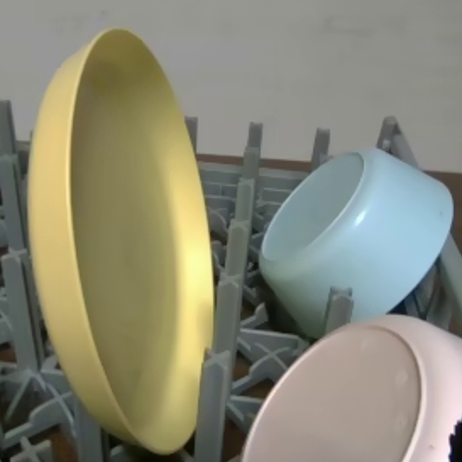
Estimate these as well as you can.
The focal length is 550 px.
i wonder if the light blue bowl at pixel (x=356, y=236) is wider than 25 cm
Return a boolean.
false

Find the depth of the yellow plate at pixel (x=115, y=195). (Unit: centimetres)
I'd say 26 cm.

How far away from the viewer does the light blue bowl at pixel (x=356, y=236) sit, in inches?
The depth is 11 in.

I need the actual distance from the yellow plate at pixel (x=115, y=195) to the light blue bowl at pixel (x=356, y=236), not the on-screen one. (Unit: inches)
I get 5 in.

